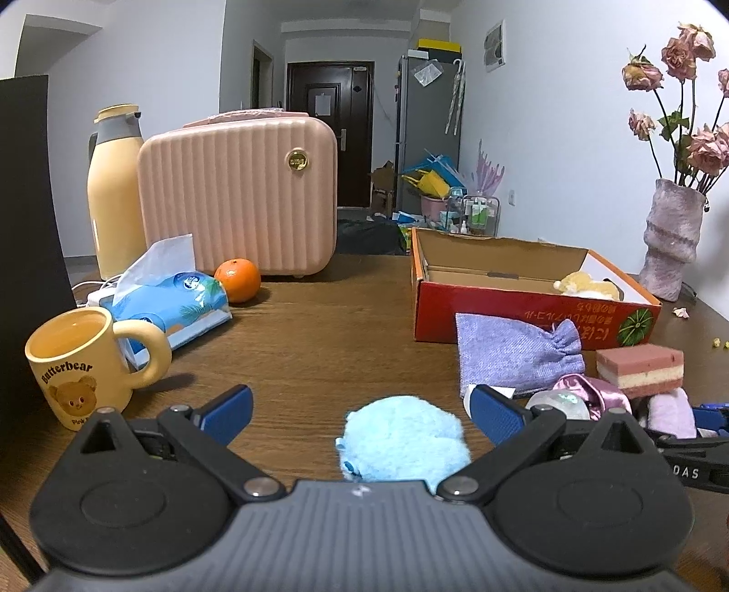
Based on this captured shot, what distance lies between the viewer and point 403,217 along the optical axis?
2872 mm

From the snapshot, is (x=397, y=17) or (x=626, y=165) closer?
(x=626, y=165)

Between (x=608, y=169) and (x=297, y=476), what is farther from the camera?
(x=608, y=169)

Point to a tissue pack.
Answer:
(173, 301)

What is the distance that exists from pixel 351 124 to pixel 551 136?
11.599 ft

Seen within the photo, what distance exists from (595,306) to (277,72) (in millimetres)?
4522

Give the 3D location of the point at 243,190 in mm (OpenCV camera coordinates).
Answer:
(-164, -157, 430)

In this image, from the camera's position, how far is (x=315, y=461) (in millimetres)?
222

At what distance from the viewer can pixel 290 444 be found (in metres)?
0.235

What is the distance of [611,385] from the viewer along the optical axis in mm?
209

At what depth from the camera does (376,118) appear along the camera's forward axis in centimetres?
416.3

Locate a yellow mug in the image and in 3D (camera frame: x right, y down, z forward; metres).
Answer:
(78, 360), at (-0.220, 0.043, 0.193)

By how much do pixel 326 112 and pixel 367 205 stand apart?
57.60 inches

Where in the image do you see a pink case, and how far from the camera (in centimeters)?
[237,196], 43.4 centimeters

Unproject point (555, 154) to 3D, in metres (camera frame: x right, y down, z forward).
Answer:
(0.874, -0.682, 1.258)

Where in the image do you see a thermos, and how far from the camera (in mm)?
(114, 191), 423 mm

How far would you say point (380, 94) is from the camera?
399.8 cm

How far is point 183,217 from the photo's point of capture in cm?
43.9

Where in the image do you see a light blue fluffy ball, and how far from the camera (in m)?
(403, 440), 0.197 m

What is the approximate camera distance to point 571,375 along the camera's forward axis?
23.9 centimetres

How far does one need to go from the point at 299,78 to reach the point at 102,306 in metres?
4.727

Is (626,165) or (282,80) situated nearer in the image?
(626,165)
